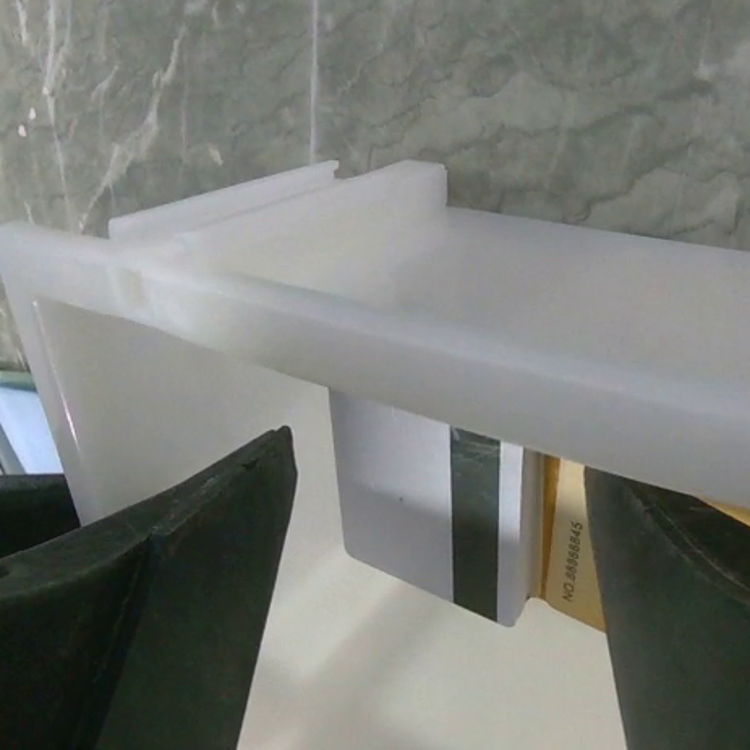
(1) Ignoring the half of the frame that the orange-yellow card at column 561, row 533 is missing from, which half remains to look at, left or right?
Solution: Right
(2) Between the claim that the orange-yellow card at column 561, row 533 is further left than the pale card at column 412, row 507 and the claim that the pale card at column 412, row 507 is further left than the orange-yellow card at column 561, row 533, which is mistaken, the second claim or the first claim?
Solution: The first claim
